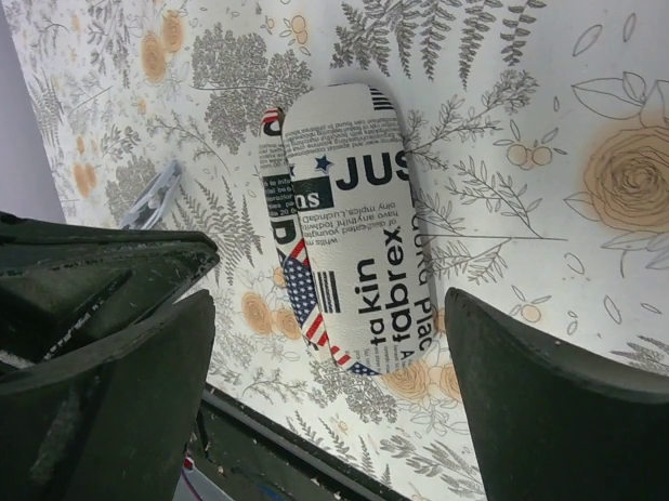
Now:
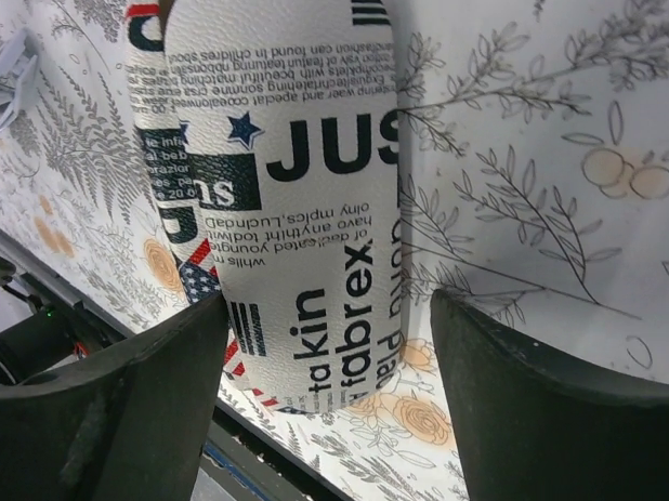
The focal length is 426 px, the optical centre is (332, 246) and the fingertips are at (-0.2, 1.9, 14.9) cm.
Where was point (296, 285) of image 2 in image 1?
[356, 255]
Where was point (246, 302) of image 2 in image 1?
[327, 270]
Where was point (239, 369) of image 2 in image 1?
[324, 337]
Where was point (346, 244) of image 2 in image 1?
[384, 228]
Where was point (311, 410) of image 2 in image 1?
[374, 368]
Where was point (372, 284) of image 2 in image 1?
[404, 256]
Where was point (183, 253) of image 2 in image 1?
[287, 250]
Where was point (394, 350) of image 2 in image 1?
[428, 314]
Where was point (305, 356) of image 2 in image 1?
[366, 311]
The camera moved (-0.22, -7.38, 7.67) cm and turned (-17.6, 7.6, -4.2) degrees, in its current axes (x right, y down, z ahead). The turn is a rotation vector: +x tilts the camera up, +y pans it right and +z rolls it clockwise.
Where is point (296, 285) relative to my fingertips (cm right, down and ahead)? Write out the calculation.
Same point in image 1: (356, 255)
Lens distortion: small
Without the rotation = (356, 255) rotated by (17.6, -7.6, 4.2) degrees = (303, 120)
Disparity in y = 120 - 285 = -165 px
Pixels from centre = 120 - 246 = -126 px
Depth = (focal length · move down - pixels from centre · move ahead) / disparity = (426 · (-7.38) - (-126) · 7.67) / (-165) = (-3143.88 - (-966.42)) / (-165) = -2177.46 / (-165) = 13.2 cm
Right of the camera = (x - centre x) · depth / focal length = (296 - 332) · 13.2 / 426 = -1.1 cm
Down from the camera = (y - centre y) · depth / focal length = (285 - 246) · 13.2 / 426 = 1.2 cm
From the fingertips = (right, down, depth) - fingertips = (-1.1, 1.2, 13.2) - (-0.2, 1.9, 14.9) = (-0.9, -0.7, -1.7) cm
Between the fingers? no
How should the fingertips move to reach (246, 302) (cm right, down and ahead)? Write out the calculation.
Same point in image 1: (327, 270)
Lens distortion: small
Without the rotation = (327, 270) rotated by (17.6, -7.6, 4.2) degrees = (272, 134)
Disparity in y = 134 - 302 = -168 px
Pixels from centre = 134 - 246 = -112 px
Depth = (focal length · move down - pixels from centre · move ahead) / disparity = (426 · (-7.38) - (-112) · 7.67) / (-168) = (-3143.88 - (-859.04)) / (-168) = -2284.84 / (-168) = 13.6 cm
Right of the camera = (x - centre x) · depth / focal length = (246 - 332) · 13.6 / 426 = -2.7 cm
Down from the camera = (y - centre y) · depth / focal length = (302 - 246) · 13.6 / 426 = 1.8 cm
From the fingertips = (right, down, depth) - fingertips = (-2.7, 1.8, 13.6) - (-0.2, 1.9, 14.9) = (-2.5, -0.1, -1.3) cm
Between the fingers? maybe
